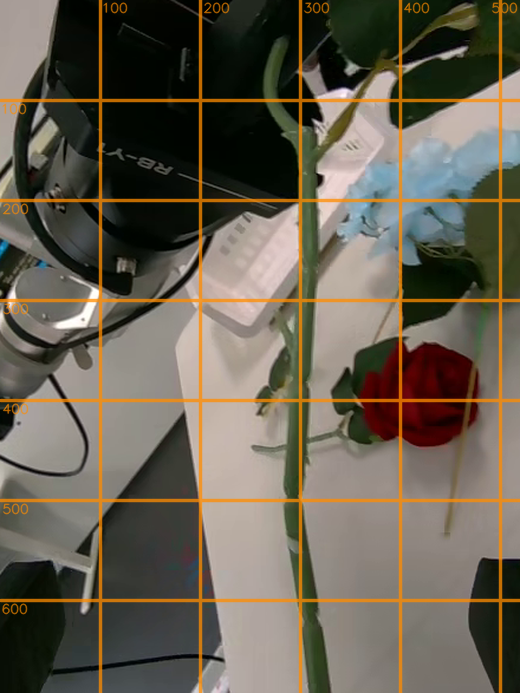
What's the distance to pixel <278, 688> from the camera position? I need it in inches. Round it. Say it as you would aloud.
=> fourteen inches
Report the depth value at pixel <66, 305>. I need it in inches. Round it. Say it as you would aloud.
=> fourteen inches
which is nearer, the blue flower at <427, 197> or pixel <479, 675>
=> pixel <479, 675>
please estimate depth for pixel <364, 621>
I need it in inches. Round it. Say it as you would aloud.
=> thirteen inches
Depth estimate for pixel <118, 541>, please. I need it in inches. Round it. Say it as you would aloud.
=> one hundred nine inches
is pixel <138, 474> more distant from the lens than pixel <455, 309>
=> yes
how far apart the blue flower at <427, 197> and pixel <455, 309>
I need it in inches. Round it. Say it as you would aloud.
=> five inches
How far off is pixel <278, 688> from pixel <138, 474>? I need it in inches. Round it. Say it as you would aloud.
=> one hundred fourteen inches
